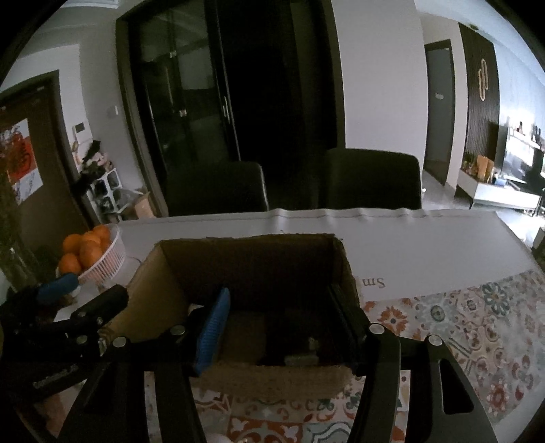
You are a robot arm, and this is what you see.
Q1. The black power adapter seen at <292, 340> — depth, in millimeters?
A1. I'd say 258mm.

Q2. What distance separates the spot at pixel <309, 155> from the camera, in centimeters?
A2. About 142cm from the camera.

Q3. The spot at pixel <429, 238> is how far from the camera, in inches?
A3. That's 16in.

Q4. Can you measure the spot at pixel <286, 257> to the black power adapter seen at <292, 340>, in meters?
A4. It comes to 0.12m.

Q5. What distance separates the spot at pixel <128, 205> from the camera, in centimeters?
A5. Roughly 141cm.

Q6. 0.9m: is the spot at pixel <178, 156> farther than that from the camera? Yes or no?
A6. yes

